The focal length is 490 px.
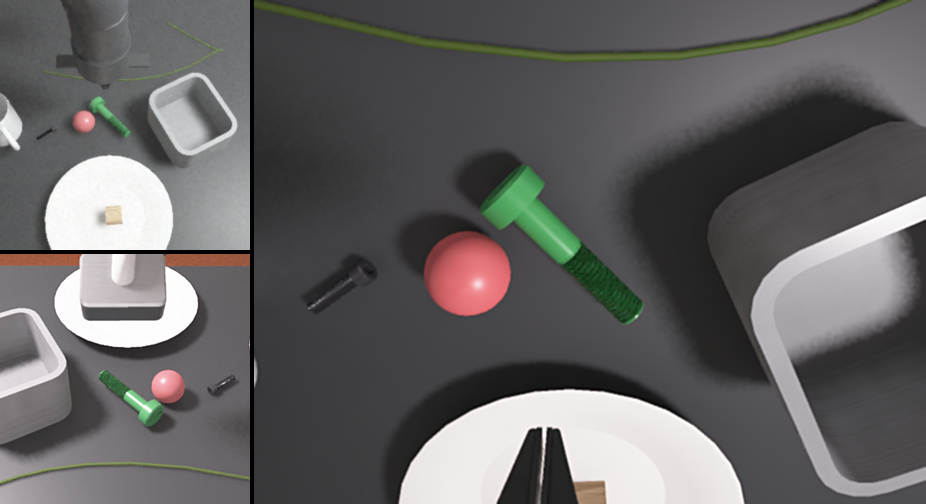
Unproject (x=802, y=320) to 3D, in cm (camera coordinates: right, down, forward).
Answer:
(11.5, 3.7, 26.6)

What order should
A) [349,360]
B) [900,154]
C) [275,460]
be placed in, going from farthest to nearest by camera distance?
[275,460] → [349,360] → [900,154]

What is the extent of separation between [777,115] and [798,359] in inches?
5.39

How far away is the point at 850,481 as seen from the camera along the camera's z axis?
217 mm

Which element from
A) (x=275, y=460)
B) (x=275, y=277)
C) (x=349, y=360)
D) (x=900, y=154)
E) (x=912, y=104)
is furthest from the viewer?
(x=275, y=460)

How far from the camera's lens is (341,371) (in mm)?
284

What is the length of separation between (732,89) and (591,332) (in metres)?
0.143

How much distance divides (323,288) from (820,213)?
24.2 centimetres

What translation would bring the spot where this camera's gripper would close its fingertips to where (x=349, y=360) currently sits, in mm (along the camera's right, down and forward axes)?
(-125, 14, 153)

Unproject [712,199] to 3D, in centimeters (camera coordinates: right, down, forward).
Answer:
(6.0, -2.6, 24.2)

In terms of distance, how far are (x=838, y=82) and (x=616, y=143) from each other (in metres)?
0.102

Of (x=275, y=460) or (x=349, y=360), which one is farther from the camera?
(x=275, y=460)

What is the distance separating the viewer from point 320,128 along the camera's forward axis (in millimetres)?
228

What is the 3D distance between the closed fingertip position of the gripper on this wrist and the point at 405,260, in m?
0.158

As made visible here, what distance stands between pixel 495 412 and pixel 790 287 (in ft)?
0.562

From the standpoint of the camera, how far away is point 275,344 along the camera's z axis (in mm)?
276

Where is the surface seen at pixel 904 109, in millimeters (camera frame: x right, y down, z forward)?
(143, -65, 224)

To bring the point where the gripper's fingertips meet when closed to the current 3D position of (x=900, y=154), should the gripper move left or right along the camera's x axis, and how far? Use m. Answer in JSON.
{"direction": "right", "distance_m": 0.134}

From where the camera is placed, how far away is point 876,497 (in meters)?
0.325

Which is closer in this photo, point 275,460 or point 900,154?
point 900,154

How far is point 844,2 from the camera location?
207 millimetres

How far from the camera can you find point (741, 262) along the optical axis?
19.7cm

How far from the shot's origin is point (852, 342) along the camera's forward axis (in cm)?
27.2

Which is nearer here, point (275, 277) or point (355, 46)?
point (355, 46)

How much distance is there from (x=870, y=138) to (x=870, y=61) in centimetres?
3.3

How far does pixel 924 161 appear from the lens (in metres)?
0.182

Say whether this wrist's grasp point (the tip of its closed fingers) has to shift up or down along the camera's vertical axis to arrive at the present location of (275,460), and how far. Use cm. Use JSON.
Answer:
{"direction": "down", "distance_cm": 8.4}
